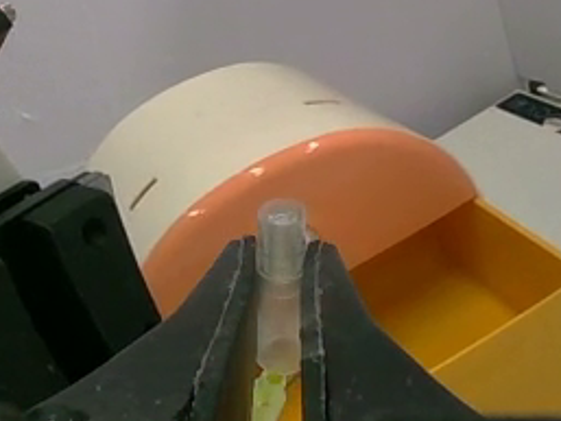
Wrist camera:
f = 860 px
farther from camera: point (337, 382) than point (101, 33)? Format: JSON
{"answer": false}

Determine the distance from point (147, 86) to point (542, 280). I need it in mm. Format: JSON
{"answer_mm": 447}

Compared with point (158, 217), is point (18, 105) closer to the camera? Format: JSON
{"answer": false}

Say whether point (147, 86) is located less than 500 mm from the camera that shot this. Format: JSON
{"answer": false}

Give the depth of point (542, 280) relative to the camera. I need it in mm. Format: JSON
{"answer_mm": 450}

What's the depth to point (230, 367)? I need it in mm. Format: JSON
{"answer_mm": 104}

